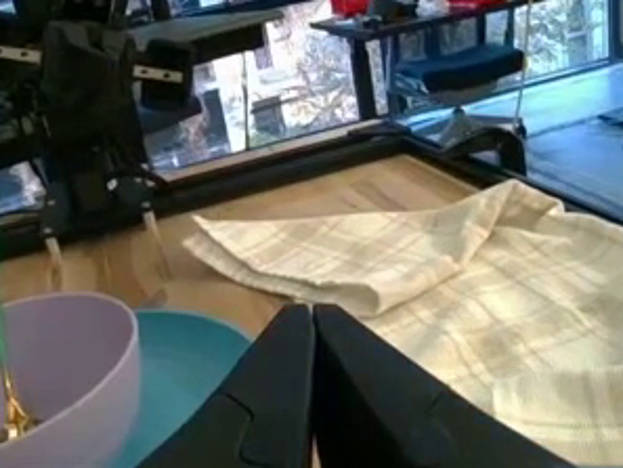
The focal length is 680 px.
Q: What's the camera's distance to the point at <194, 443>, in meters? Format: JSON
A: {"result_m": 0.063}
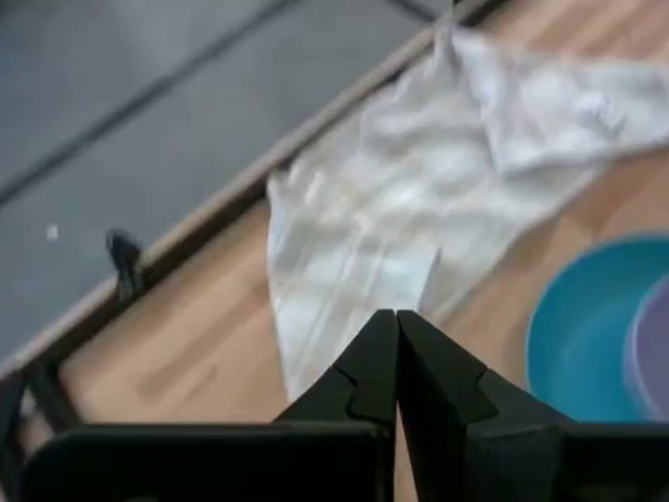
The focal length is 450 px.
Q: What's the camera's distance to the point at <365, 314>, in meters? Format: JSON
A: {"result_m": 0.420}
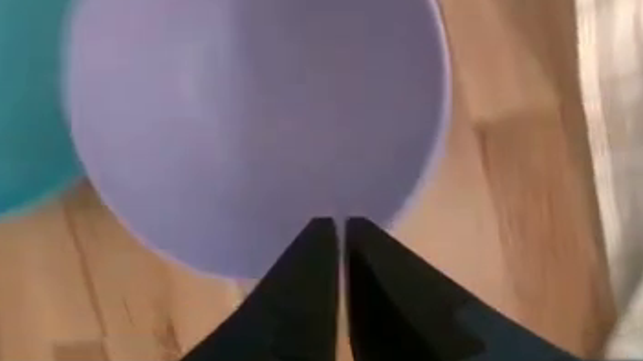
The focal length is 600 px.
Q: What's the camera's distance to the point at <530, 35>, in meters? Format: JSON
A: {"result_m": 0.255}
